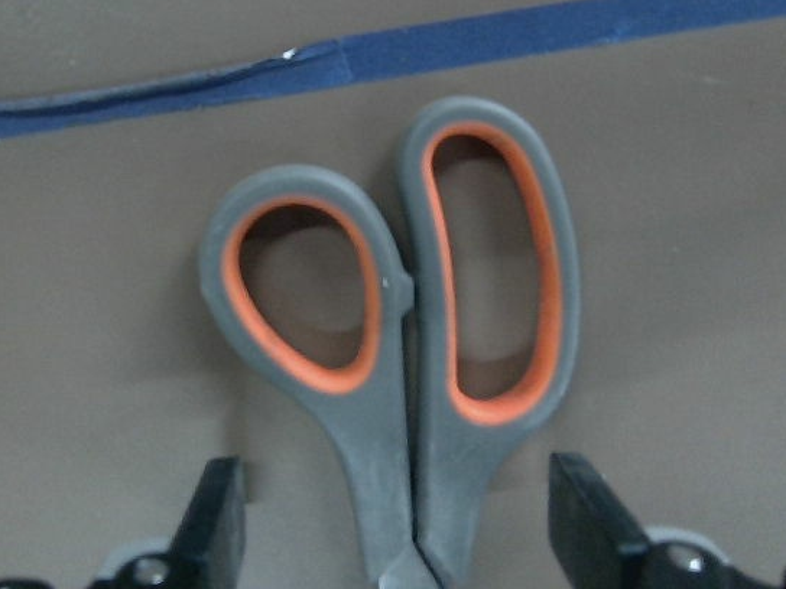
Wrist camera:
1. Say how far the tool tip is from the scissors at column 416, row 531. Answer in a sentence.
The scissors at column 416, row 531 sits 1.5 cm from the gripper's fingertips.
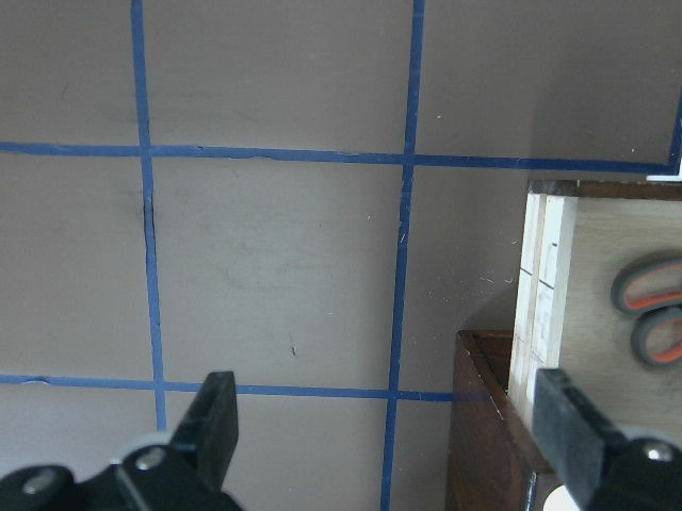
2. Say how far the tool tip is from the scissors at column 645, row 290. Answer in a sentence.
The scissors at column 645, row 290 sits 26.7 cm from the gripper's fingertips.
